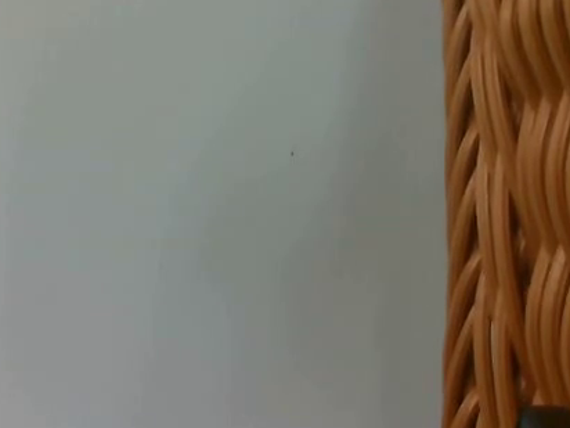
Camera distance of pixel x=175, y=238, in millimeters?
It's roughly 287 mm from the lens.
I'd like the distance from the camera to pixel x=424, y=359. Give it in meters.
Roughly 0.334 m from the viewpoint.
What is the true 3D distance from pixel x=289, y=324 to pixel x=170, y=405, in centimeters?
~5.2 cm
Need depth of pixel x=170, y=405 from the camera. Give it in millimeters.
The camera is 281 mm from pixel x=170, y=405.
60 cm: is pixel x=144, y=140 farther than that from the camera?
No.
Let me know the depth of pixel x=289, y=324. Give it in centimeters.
Pixel x=289, y=324 sits about 30.6 cm away.
